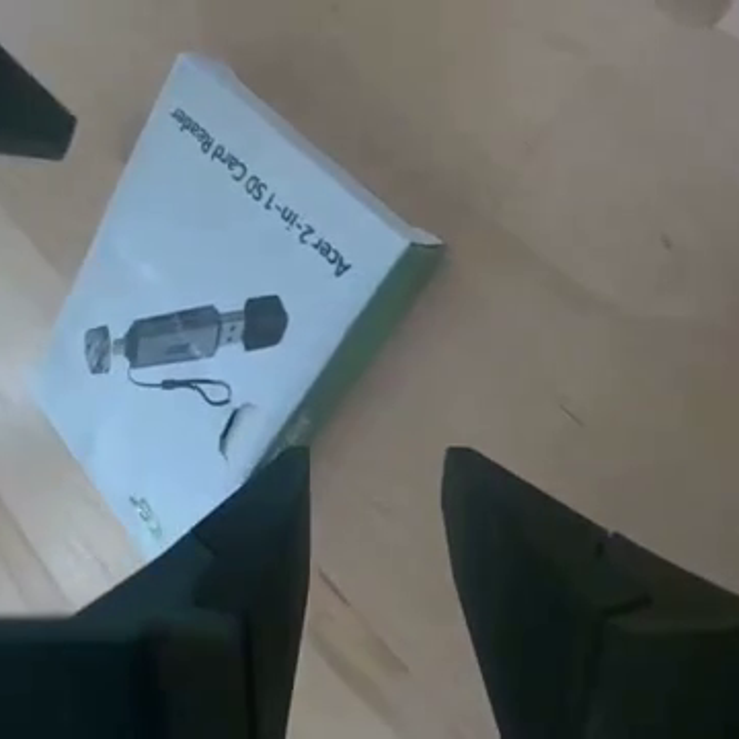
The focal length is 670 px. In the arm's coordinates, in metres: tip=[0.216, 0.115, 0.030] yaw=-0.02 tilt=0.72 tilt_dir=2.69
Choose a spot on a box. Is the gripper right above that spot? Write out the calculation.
Box: at (220, 339)
Spot straight below the gripper: (488, 445)
Gap right in the image: about -0.064 m
Gap up in the image: about 0.021 m
Image right, in the arm's axes = (cos(yaw), sin(yaw)) = (cos(-0.02), sin(-0.02)) = (1.000, -0.020)
Image up, in the arm's axes = (-sin(yaw), cos(yaw)) = (0.020, 1.000)
Move = gap right * image right + gap up * image up = -0.064 * (1.000, -0.020) + 0.021 * (0.020, 1.000) = (-0.064, 0.022) m
Target = tip + move = (0.216, 0.115) + (-0.064, 0.022) = (0.152, 0.137) m
Length of the move = sqrt((-0.064)^2 + 0.022^2) = 0.068 m
Lined up (within 0.02 m)? 0.068 >= 0.02, so no
